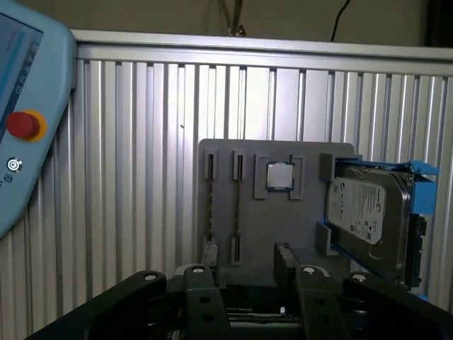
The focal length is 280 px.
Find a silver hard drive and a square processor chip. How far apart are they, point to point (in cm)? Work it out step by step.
Silver hard drive: pixel (368, 213), depth: about 27.8 cm
Square processor chip: pixel (279, 176), depth: about 35.6 cm
Offset in the image plane: about 8.2 cm
Depth offset = 35.6 - 27.8 = 7.8 cm
Total distance = sqrt(offset in the image plane^2 + depth offset^2) = sqrt(8.2^2 + 7.8^2) = 11.3 cm
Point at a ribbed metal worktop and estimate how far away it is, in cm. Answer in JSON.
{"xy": [128, 178], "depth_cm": 36.6}
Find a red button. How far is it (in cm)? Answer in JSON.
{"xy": [21, 125], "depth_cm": 30.3}
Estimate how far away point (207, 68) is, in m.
0.358
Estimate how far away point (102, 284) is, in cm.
37.5
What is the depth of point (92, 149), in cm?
36.0
